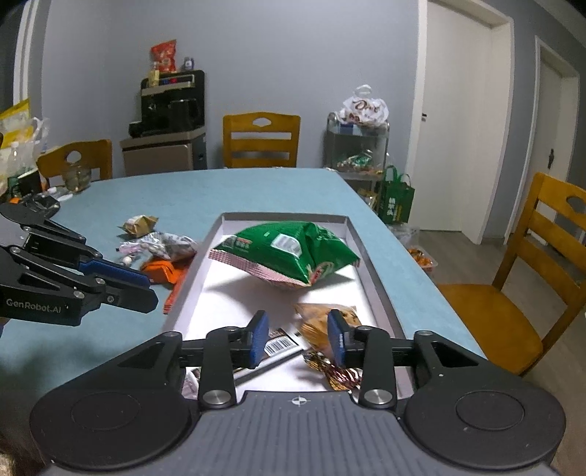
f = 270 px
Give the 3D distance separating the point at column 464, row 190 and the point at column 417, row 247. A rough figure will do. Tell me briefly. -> Roughly 0.8 m.
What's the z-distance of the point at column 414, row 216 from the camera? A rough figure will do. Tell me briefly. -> The camera is 2.0 m from the point at column 414, row 216.
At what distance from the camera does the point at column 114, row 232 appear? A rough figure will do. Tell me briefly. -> Around 0.4 m.
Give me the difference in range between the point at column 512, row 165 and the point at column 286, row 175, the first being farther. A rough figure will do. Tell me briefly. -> Approximately 1.0 m.
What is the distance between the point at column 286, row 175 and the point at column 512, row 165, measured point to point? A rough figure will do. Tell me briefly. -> Somewhere around 2.2 m.
